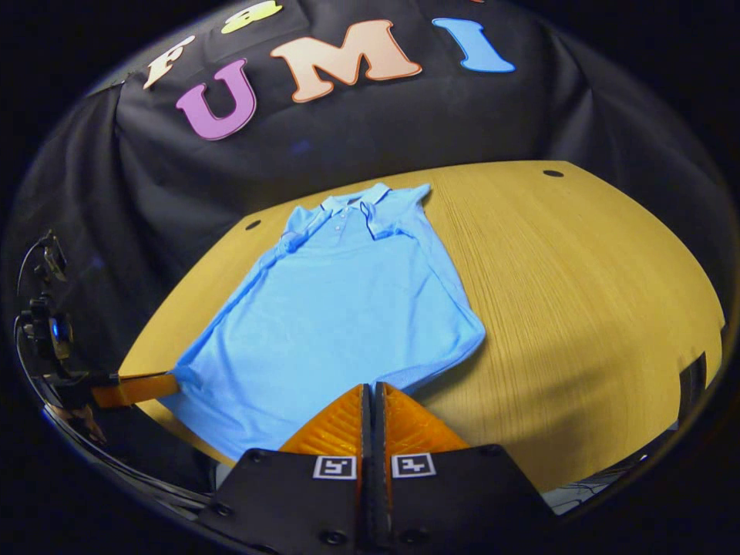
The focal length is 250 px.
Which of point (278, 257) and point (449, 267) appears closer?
point (449, 267)

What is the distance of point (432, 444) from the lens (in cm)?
7.9

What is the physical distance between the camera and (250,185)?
2.241ft

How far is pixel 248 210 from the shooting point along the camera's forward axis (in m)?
0.76

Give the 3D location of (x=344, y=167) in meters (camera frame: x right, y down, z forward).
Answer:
(-0.072, -0.358, 0.642)

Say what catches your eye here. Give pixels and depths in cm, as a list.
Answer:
- black cloth wall [356,146]: 59.1 cm

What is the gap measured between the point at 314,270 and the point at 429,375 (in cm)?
25.7

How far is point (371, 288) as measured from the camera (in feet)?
0.99

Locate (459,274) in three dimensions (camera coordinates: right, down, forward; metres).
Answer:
(0.107, -0.005, 0.279)

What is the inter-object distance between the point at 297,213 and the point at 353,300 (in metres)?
0.35

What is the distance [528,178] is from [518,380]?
20.62 inches

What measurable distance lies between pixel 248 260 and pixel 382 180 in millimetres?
426

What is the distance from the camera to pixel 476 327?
0.21 m

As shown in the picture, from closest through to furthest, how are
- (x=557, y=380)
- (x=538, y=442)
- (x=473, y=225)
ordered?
(x=538, y=442)
(x=557, y=380)
(x=473, y=225)

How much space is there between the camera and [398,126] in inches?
21.16

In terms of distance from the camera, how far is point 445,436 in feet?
0.27

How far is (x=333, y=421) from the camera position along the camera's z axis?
0.326 feet

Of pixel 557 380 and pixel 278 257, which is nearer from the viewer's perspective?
pixel 557 380
